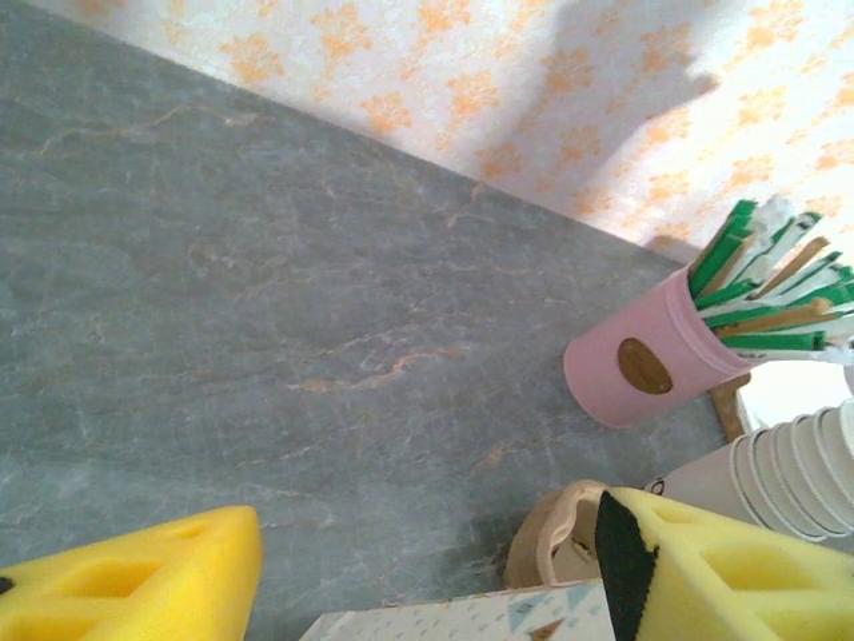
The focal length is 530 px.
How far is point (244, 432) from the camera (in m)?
0.366
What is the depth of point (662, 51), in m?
0.508
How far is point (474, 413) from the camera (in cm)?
46.5
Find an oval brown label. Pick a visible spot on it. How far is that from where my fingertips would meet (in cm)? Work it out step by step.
Where the fingertips would meet: at (427, 516), depth ≈ 9.4 cm
Oval brown label: at (642, 367), depth ≈ 46.5 cm
Ahead = object depth - fingertip depth = 46.5 - 9.4 = 37.1 cm
Right of the fingertips ≈ 19.6 cm
Down from the fingertips ≈ 0.6 cm
Distance = √(ahead² + right² + down²) = √(37.1² + 19.6² + 0.6²) = 42.0 cm
